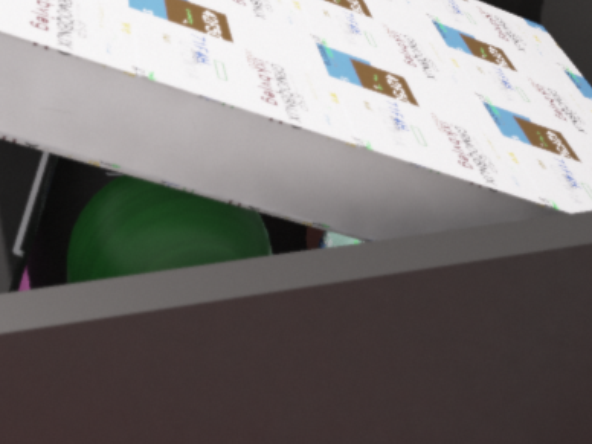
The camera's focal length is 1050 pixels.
the spot at pixel (548, 138) compared to the book near (254, 67), nearer: the book near (254, 67)
measured depth of the spot at pixel (366, 225): 29.2 centimeters
the spot at pixel (23, 118) distance from lens: 25.4 centimeters
nearest pick (the spot at pixel (284, 225), the spot at pixel (312, 23)): the spot at pixel (312, 23)
